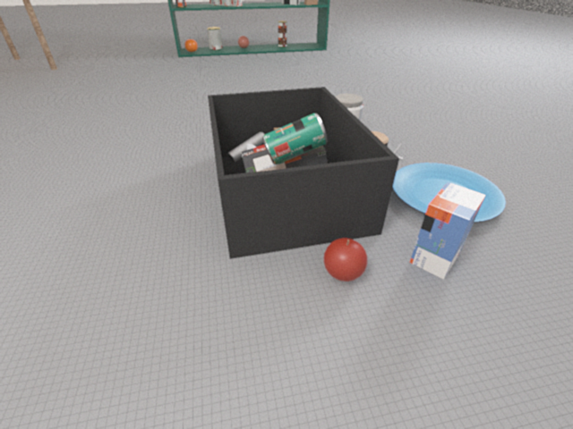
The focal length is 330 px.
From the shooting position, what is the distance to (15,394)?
41.3 cm

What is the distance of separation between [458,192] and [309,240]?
0.872 ft

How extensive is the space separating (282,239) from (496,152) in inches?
28.39

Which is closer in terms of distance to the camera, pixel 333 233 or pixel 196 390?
pixel 196 390

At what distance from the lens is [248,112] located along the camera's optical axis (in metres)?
0.838

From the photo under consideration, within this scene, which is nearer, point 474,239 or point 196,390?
point 196,390

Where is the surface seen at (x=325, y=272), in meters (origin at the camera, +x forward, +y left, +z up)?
(0.574, -0.068, -0.101)

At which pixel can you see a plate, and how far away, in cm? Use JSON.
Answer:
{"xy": [435, 176], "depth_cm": 81.3}

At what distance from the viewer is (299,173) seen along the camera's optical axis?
0.520 m

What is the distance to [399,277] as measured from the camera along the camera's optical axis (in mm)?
564

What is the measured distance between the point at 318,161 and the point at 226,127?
284 millimetres

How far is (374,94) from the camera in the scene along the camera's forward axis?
132.7 centimetres

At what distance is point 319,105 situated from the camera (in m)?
0.871

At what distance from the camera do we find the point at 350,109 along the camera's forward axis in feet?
2.933

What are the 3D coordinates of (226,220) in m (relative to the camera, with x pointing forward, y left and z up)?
(0.543, 0.100, -0.010)

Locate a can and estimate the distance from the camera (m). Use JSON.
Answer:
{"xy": [295, 138], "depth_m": 0.648}

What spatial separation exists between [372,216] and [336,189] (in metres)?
0.108

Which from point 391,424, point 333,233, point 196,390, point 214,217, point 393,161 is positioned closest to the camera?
point 391,424

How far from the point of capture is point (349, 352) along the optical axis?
1.497 feet

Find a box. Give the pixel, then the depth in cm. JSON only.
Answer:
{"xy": [446, 229], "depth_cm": 51.1}
